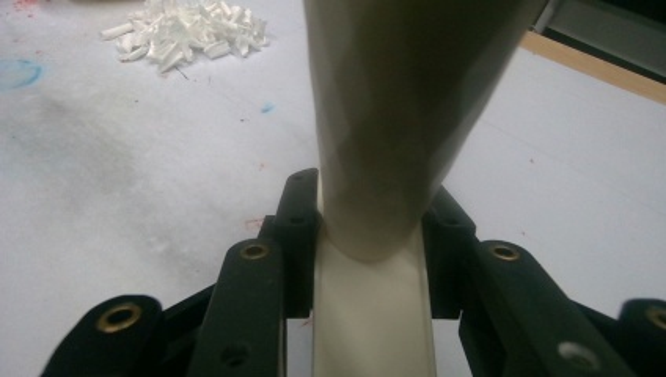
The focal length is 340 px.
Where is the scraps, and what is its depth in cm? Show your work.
Location: (189, 32)
Edge pixels: (102, 36), (264, 36)
Apparent span = 264 - 102 = 162 px
Physical span ≈ 14.7 cm
Distance = focal length × physical span / apparent span = 340 × 14.7 / 162 = 30.9 cm
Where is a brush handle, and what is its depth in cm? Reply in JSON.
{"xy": [401, 102], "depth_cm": 5.1}
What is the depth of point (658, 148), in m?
0.29
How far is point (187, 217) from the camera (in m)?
0.20
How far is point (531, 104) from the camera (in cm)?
30.8
